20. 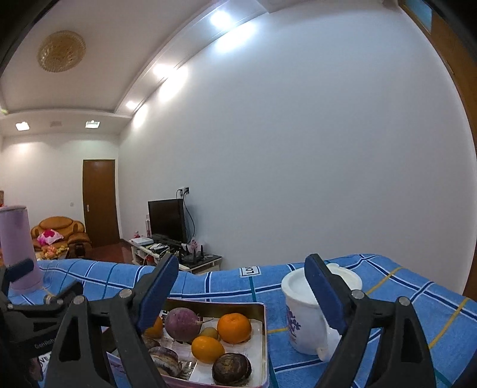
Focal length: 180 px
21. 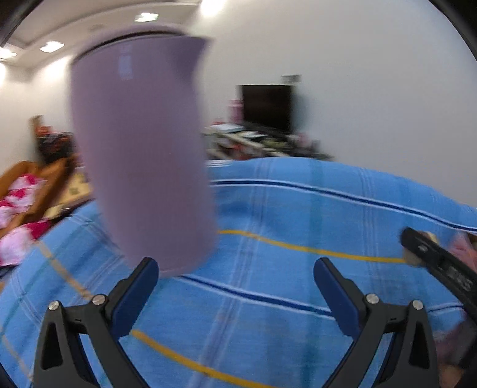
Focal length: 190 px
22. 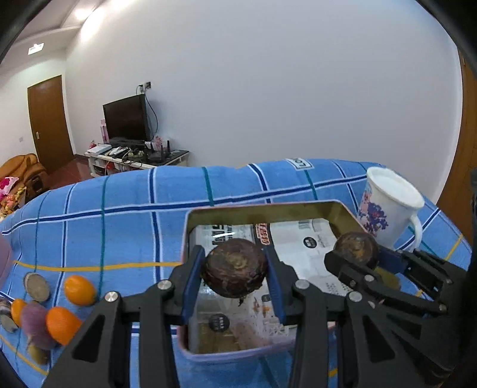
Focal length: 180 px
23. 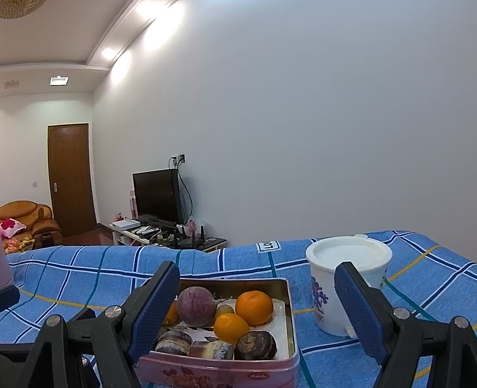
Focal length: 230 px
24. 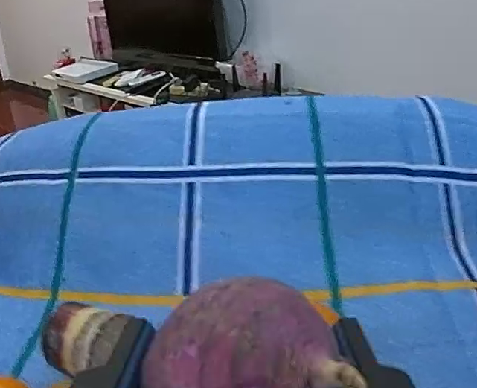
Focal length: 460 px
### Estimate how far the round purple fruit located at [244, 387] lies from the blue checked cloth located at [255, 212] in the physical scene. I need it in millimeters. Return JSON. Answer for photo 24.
{"answer_mm": 184}

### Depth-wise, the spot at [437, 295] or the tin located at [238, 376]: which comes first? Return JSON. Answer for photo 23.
{"answer": "tin located at [238, 376]"}

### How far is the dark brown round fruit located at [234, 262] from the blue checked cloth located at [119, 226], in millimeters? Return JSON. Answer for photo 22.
{"answer_mm": 189}

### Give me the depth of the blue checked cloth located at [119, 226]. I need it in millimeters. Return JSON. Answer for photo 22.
{"answer_mm": 209}

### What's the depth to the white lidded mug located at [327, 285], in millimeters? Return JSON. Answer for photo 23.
{"answer_mm": 214}

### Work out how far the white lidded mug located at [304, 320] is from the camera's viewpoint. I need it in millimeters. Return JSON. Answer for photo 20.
{"answer_mm": 162}

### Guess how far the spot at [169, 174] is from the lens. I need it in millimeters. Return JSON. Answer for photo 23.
{"answer_mm": 1844}

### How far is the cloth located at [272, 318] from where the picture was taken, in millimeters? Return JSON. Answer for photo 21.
{"answer_mm": 134}

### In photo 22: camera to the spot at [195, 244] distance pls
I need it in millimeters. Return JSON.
{"answer_mm": 210}

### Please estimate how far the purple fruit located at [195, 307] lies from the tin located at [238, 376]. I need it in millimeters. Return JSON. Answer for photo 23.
{"answer_mm": 115}

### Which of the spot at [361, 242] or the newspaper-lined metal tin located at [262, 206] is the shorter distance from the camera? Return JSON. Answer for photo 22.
{"answer": "spot at [361, 242]"}

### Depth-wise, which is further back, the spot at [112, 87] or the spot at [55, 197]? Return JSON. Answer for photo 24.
{"answer": "spot at [112, 87]"}

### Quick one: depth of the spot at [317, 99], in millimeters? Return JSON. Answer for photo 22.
{"answer_mm": 868}

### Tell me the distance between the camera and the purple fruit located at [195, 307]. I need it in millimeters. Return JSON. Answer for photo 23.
{"answer_mm": 252}

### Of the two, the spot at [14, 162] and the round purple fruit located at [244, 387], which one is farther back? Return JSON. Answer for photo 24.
{"answer": "spot at [14, 162]"}

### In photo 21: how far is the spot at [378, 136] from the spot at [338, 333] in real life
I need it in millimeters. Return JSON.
{"answer_mm": 1380}

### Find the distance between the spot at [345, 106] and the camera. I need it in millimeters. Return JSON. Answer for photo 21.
{"answer_mm": 1158}

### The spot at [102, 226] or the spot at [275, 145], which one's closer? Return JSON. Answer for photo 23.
{"answer": "spot at [275, 145]"}

